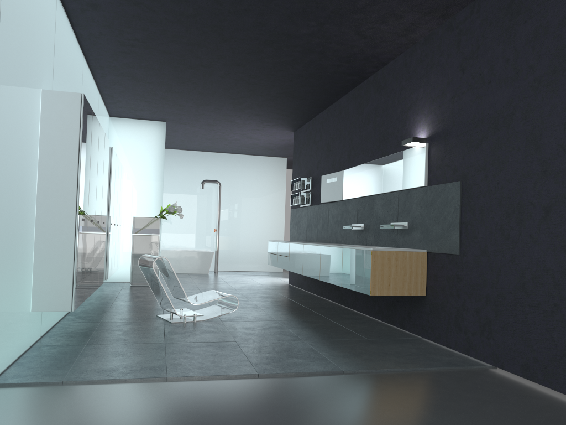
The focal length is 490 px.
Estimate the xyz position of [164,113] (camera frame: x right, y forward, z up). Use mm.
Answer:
(-2610, 10790, 2408)

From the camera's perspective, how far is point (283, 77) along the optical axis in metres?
8.03

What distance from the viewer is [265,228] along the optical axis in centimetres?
1599

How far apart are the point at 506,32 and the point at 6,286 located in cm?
508

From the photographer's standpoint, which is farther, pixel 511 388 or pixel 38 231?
pixel 38 231

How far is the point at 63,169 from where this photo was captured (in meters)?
4.94

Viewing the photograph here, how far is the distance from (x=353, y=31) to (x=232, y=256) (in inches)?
412

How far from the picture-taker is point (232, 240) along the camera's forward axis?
15.7 metres

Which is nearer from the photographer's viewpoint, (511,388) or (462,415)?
(462,415)

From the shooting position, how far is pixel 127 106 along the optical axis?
1028cm

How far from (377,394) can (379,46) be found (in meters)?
4.68

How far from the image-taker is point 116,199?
9358mm

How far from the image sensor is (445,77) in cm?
575

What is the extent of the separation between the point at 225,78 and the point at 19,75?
4.41 meters

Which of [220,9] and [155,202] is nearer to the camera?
[220,9]

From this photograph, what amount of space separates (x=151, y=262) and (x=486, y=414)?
14.2 feet

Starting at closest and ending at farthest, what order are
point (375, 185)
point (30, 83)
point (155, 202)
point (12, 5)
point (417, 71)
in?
point (12, 5) < point (30, 83) < point (417, 71) < point (375, 185) < point (155, 202)

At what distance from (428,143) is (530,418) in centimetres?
354

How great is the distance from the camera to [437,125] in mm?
5876

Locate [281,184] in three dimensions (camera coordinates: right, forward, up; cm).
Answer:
(-5, 1614, 127)

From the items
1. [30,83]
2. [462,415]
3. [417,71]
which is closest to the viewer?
[462,415]

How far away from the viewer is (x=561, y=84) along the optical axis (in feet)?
13.3

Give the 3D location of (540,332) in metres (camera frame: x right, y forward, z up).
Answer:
(2.20, 4.17, -0.93)
